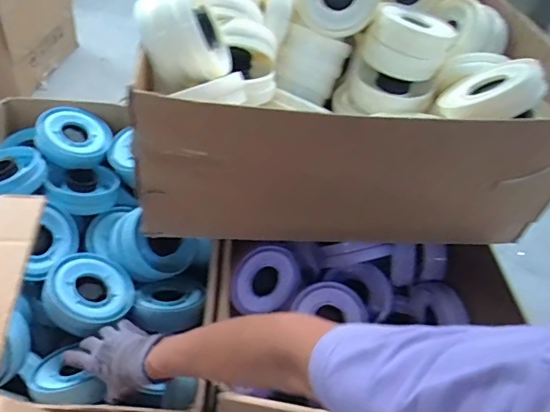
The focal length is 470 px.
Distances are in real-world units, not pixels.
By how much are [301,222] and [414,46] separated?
12.95 inches

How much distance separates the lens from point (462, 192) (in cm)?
65.3

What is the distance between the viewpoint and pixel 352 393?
31.7 centimetres

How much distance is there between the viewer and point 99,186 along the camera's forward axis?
86.4 centimetres

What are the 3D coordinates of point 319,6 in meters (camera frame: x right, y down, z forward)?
(0.069, -0.320, 0.749)

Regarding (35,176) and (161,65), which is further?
(35,176)

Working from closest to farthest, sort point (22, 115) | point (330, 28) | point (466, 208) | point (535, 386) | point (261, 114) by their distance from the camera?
1. point (535, 386)
2. point (261, 114)
3. point (466, 208)
4. point (330, 28)
5. point (22, 115)

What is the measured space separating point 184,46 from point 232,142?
0.439 feet

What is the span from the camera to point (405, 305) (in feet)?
3.064

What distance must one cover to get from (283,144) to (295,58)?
0.876 ft

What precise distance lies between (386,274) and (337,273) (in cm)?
10.3

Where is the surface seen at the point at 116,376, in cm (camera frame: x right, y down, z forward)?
(-19.6, 21.1, 56.3)

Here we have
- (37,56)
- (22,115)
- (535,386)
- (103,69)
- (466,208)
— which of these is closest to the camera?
(535,386)

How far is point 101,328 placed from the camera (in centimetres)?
65.1

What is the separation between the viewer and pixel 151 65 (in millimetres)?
598

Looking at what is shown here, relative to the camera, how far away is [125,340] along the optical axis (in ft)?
1.948

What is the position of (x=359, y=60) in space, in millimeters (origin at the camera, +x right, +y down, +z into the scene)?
(139, -244, 791)

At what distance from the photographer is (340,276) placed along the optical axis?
921 millimetres

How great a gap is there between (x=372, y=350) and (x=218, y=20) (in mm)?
519

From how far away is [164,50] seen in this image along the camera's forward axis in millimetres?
579

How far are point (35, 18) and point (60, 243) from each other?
3.098ft

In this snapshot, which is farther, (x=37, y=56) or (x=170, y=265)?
(x=37, y=56)

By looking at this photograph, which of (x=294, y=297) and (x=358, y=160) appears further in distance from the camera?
(x=294, y=297)
